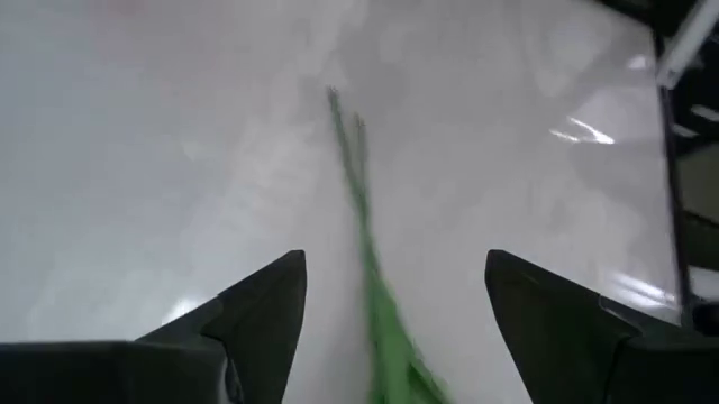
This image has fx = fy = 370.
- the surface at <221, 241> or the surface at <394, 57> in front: surface at <221, 241>
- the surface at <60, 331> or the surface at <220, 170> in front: surface at <60, 331>
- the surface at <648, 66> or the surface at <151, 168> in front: surface at <151, 168>
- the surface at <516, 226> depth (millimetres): 305
